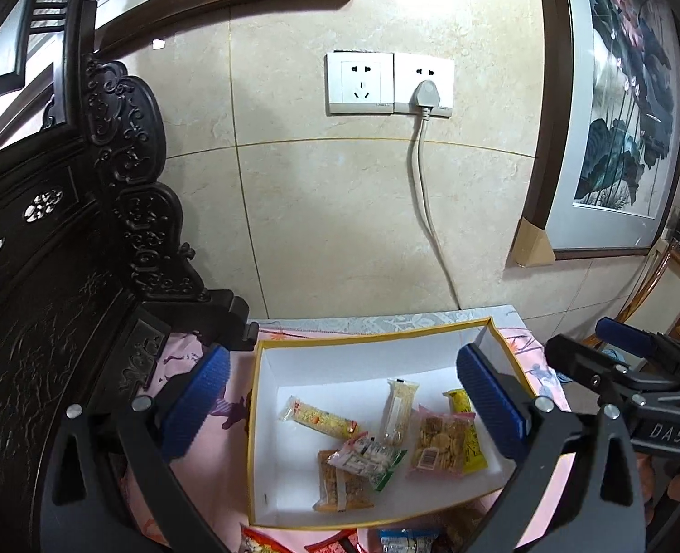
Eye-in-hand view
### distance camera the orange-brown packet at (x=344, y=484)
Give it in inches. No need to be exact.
10

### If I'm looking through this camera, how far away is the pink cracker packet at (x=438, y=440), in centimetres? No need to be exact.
30

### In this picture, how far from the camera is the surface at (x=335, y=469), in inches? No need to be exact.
11

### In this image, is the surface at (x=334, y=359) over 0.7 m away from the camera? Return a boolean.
false

